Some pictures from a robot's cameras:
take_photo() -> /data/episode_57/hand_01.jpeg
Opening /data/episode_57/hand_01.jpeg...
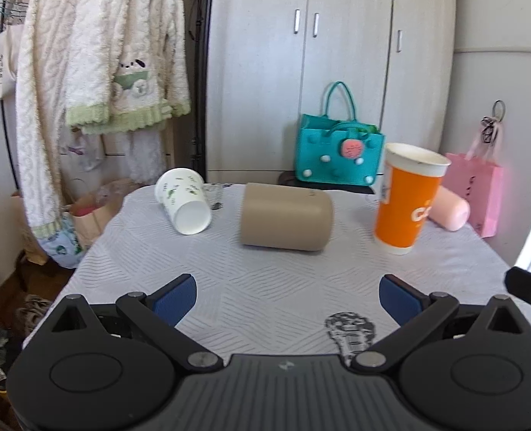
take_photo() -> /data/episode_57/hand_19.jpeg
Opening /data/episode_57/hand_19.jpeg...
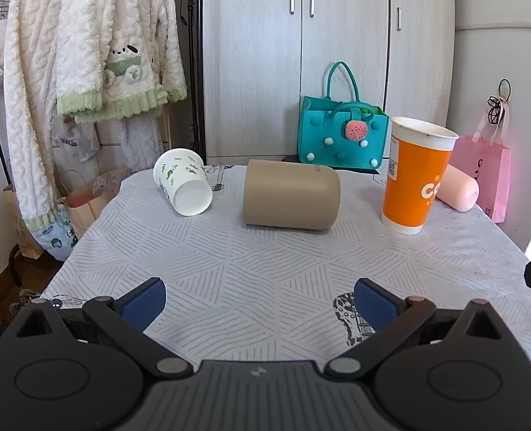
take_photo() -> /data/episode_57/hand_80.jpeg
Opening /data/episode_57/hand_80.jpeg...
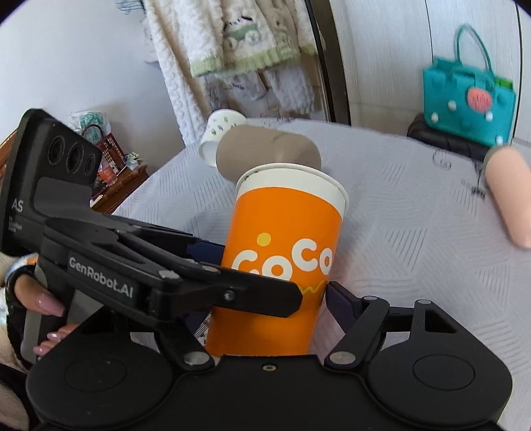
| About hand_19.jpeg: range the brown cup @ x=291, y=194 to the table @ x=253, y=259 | 3.1 in. |
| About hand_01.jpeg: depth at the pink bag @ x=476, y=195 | 32.6 in. |
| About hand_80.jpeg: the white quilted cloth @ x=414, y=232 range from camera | 8.1 in. |
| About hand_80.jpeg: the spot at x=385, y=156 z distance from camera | 11.5 in. |
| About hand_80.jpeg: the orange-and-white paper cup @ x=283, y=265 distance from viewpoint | 5.3 in. |
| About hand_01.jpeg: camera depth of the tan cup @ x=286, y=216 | 12.5 in. |
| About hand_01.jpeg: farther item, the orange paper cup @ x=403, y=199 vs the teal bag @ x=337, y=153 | The teal bag. |
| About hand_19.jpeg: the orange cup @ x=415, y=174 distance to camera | 11.9 in. |
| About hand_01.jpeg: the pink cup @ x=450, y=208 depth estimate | 15.6 in. |
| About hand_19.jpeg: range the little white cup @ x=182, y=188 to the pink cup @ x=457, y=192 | 16.0 in. |
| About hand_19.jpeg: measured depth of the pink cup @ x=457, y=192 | 15.4 in. |
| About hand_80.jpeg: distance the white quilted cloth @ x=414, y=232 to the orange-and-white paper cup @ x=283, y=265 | 5.9 in. |
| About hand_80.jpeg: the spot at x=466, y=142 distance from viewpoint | 20.8 in. |
